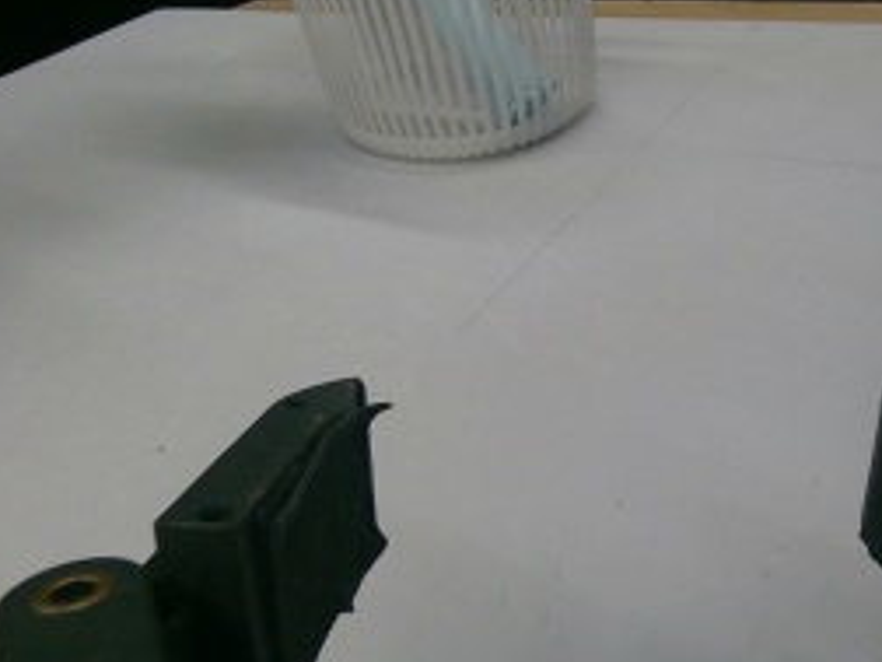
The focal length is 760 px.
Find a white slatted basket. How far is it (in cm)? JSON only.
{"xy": [453, 68], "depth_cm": 29.3}
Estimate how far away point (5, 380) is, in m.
0.250
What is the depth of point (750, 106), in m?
0.323
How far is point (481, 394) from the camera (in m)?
0.212
